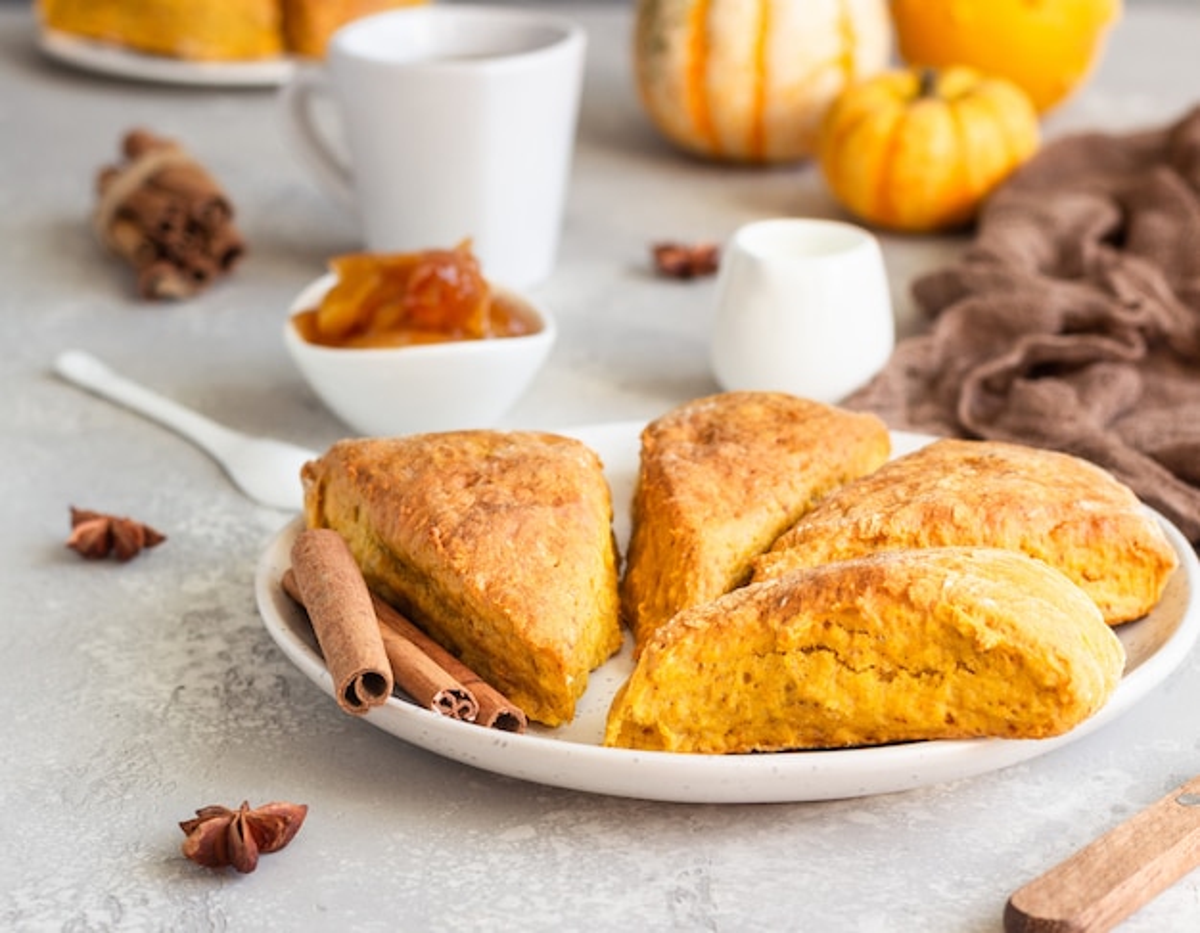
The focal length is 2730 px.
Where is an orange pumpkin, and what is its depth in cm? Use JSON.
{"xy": [924, 146], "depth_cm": 92.1}
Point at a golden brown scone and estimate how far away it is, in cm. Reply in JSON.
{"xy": [873, 659], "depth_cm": 59.5}
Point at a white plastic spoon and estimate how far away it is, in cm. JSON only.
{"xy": [211, 437], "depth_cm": 78.9}
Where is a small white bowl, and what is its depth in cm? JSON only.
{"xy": [420, 374], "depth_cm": 76.4}
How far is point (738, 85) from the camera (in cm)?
97.6
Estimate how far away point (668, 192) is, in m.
1.008
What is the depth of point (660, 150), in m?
1.059
